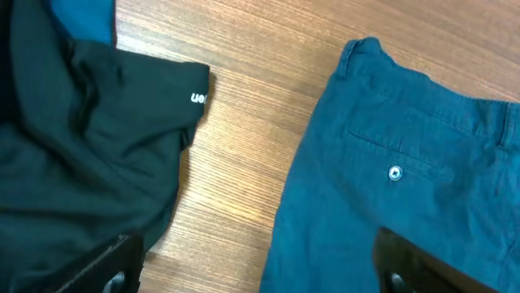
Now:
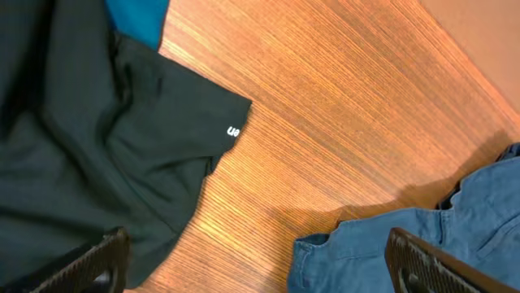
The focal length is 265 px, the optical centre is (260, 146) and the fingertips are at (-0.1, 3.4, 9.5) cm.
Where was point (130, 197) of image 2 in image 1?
[115, 180]
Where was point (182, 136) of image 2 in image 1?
[151, 114]
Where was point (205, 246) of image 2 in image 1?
[202, 215]
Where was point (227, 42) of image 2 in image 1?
[177, 21]
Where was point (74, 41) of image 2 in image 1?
[30, 54]
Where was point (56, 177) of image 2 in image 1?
[42, 172]
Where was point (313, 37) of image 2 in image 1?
out of view
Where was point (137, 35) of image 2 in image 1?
[91, 37]
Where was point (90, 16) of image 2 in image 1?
[39, 29]
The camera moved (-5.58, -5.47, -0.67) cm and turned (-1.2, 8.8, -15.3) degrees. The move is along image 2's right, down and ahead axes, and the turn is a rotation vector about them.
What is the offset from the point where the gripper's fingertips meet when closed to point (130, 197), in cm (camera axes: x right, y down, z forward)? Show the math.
Same point in image 1: (115, 180)
Lens distortion: small
With the camera's turn undone = (115, 180) rotated by (1.2, -8.8, 15.3) degrees = (54, 128)
Shift in x = 54 - 130 = -76 px
Pixels from centre = 54 - 260 = -206 px
Depth = (focal length × move right - pixels from centre × move ahead) / shift = (265 × (-5.58) - (-206) × (-0.67)) / (-76) = (-1478.7 - 138.02) / (-76) = -1616.72 / (-76) = 21.3 cm
Right of the camera ≈ -10.6 cm
Down from the camera ≈ 4.1 cm
Offset = (right, down, depth) - fingertips = (-10.6, 4.1, 21.3) - (-0.1, 3.4, 9.5) = (-10.5, 0.7, 11.8) cm
Between the fingers? no
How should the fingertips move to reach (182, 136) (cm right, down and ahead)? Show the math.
Same point in image 1: (151, 114)
Lens distortion: small
With the camera's turn undone = (151, 114) rotated by (1.2, -8.8, 15.3) degrees = (114, 70)
Shift in x = 114 - 182 = -68 px
Pixels from centre = 114 - 260 = -146 px
Depth = (focal length × move right - pixels from centre × move ahead) / shift = (265 × (-5.58) - (-146) × (-0.67)) / (-68) = (-1478.7 - 97.82) / (-68) = -1576.52 / (-68) = 23.2 cm
Right of the camera = (x - centre x) × depth / focal length = (182 - 260) × 23.2 / 265 = -6.8 cm
Down from the camera = (y - centre y) × depth / focal length = (136 - 146) × 23.2 / 265 = -0.9 cm
Offset = (right, down, depth) - fingertips = (-6.8, -0.9, 23.2) - (-0.1, 3.4, 9.5) = (-6.7, -4.3, 13.7) cm
Between the fingers? no
